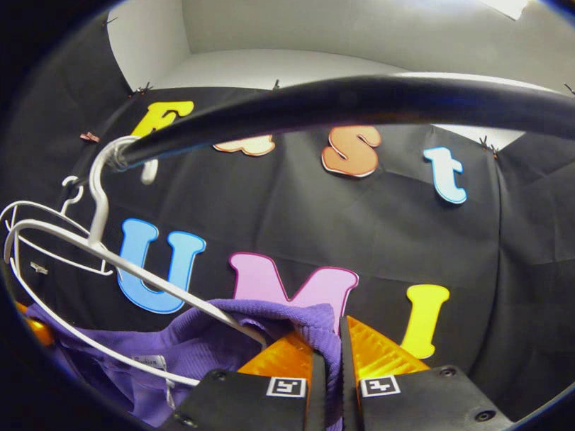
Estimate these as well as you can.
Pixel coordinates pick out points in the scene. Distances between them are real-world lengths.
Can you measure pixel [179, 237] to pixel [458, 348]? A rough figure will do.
About 1024 millimetres.
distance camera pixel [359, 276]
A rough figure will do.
About 595 millimetres.
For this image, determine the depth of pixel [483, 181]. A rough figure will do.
About 705 millimetres.
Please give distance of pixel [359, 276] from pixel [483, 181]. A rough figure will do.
About 750 millimetres.
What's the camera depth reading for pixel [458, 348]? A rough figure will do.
About 496 millimetres.
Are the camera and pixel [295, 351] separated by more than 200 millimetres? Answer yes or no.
No.
